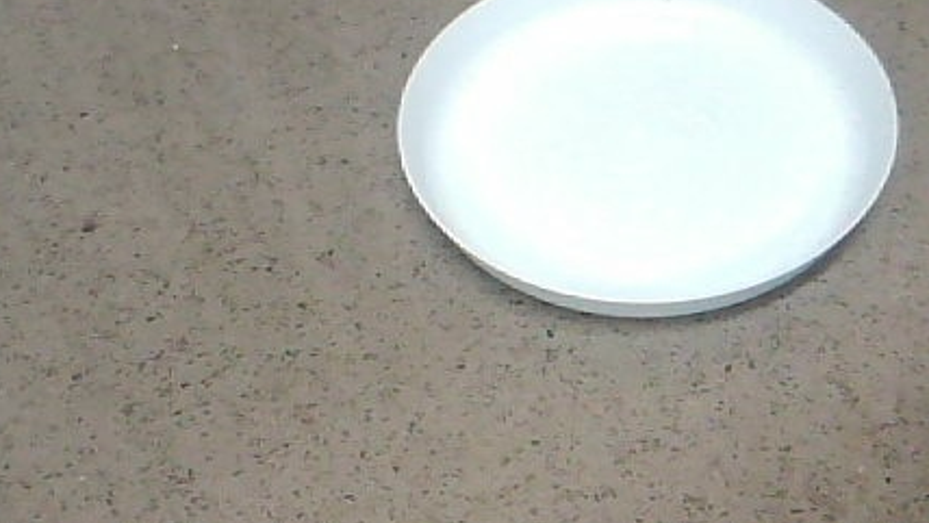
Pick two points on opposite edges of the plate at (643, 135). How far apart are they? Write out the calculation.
Actual span ≈ 18.1 cm
Opposite edges: (398, 136), (897, 136)
Apparent span = 897 - 398 = 499 px
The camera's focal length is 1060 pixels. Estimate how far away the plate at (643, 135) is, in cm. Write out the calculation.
Depth = focal length × actual span / apparent span = 1060 × 18.1 / 499 = 38.4 cm
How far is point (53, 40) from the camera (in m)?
0.47
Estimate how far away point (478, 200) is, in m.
0.39
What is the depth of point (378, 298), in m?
0.38
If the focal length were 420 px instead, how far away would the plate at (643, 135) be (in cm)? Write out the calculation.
Depth = focal length × actual span / apparent span = 420 × 18.1 / 499 = 15.2 cm
